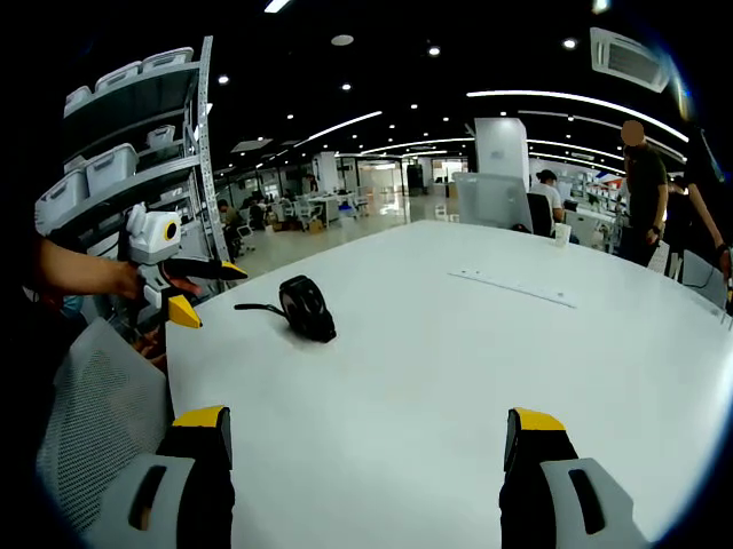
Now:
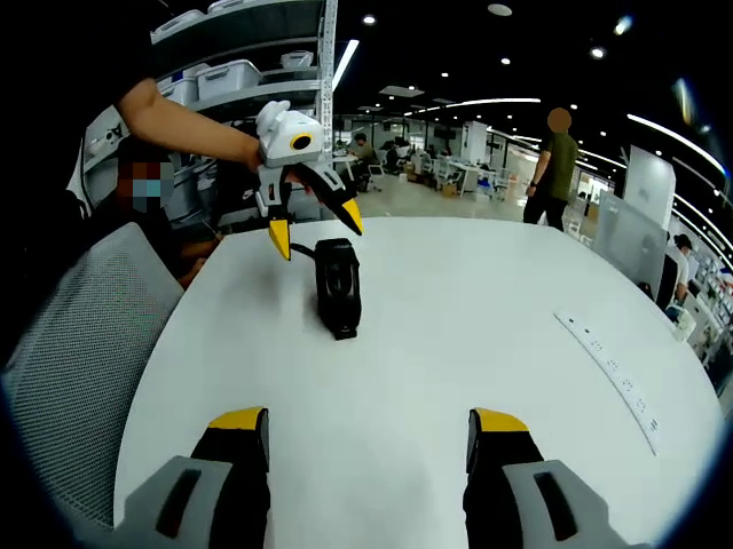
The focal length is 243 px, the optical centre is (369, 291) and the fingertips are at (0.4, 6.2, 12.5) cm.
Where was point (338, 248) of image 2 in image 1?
[295, 285]
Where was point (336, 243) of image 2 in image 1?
[291, 282]
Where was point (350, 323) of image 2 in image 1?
[331, 327]
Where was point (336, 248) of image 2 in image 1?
[293, 285]
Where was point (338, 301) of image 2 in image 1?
[315, 316]
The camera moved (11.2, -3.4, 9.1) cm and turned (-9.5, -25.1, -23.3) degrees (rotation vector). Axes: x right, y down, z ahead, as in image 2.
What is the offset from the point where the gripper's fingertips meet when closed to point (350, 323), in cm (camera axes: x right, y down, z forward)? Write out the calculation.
In image 1: (331, 327)
Lens distortion: small
Corrected for the turn = (331, 327) rotated by (9.5, 25.1, 23.3) degrees = (434, 291)
Disparity in x = 434 - 350 = 84 px
Pixels from centre = 434 - 369 = 65 px
Depth = (focal length · move right - pixels from centre · move ahead) / disparity = (243 · 11.2 - 65 · 9.1) / 84 = (2721.6 - 591.5) / 84 = 2130.1 / 84 = 25.4 cm
Right of the camera = (x - centre x) · depth / focal length = (350 - 369) · 25.4 / 243 = -2.0 cm
Down from the camera = (y - centre y) · depth / focal length = (323 - 291) · 25.4 / 243 = 3.3 cm
Offset = (right, down, depth) - fingertips = (-2.0, 3.3, 25.4) - (0.4, 6.2, 12.5) = (-2.4, -2.9, 12.9) cm
Between the fingers? no
